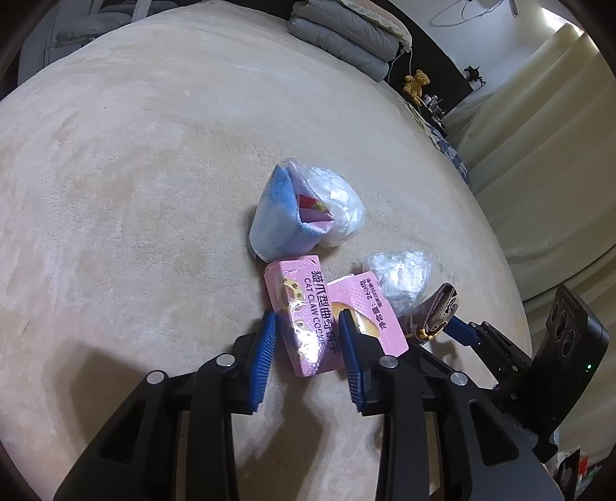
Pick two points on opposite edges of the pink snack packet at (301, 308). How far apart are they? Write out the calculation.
Real size ≈ 5.8 cm
Edge pixels: (290, 260), (317, 371)
Size in pixels = sqrt((317 - 290)^2 + (371 - 260)^2) = 114 px
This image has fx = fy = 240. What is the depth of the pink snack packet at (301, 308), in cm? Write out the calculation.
Depth = focal length * real size / size in pixels = 240 * 5.8 / 114 = 12.2 cm
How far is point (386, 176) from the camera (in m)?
0.299
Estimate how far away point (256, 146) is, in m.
0.176
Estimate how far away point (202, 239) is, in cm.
12.4
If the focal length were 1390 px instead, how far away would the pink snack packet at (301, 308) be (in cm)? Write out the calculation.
Depth = focal length * real size / size in pixels = 1390 * 5.8 / 114 = 70.7 cm
